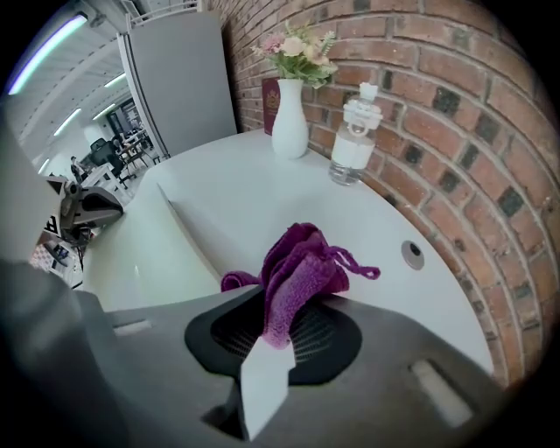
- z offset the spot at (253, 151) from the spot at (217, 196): 13 cm
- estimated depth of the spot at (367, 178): 29 cm
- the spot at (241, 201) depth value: 27 cm
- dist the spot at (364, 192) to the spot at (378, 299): 23 cm
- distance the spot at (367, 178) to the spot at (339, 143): 13 cm
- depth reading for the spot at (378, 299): 14 cm
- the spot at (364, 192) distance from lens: 27 cm
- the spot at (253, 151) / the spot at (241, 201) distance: 24 cm
